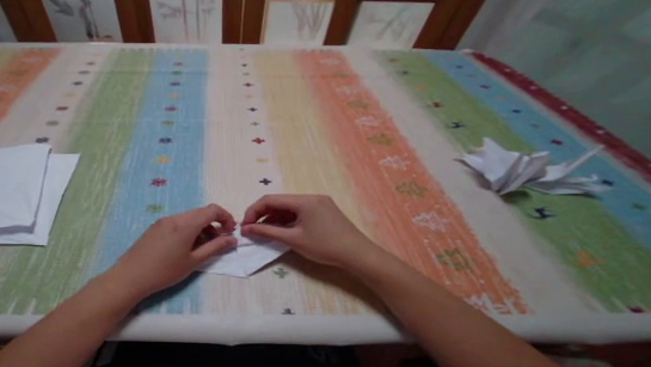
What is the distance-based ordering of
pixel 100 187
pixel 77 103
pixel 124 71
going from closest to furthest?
pixel 100 187 < pixel 77 103 < pixel 124 71

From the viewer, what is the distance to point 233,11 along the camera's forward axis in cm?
212.1

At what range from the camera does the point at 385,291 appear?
377mm

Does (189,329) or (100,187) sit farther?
(100,187)

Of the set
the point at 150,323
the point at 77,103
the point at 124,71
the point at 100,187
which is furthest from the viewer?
the point at 124,71

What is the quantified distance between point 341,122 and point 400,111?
126 mm

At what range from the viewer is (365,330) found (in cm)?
37.8

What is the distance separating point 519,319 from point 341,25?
2316mm

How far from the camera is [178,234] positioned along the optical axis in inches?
12.62

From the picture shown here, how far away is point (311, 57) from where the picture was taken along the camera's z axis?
0.913 m

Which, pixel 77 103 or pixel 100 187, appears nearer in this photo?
pixel 100 187

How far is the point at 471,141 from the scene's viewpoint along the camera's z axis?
696 mm

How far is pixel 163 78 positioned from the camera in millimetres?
711

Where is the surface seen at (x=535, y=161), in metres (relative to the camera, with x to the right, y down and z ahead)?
(0.242, -0.033, 0.551)

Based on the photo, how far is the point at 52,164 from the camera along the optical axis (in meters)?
0.443

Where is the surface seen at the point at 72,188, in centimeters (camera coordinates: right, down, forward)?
(-32.5, 0.8, 41.9)

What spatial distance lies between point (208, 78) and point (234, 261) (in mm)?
551

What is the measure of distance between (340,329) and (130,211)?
11.45 inches

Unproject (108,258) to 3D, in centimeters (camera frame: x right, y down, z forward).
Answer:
(-23.6, 11.1, 36.1)

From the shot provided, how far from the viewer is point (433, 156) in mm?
645

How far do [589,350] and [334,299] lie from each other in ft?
2.983

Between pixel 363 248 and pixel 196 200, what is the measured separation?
218mm

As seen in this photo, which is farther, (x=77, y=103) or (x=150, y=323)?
(x=77, y=103)
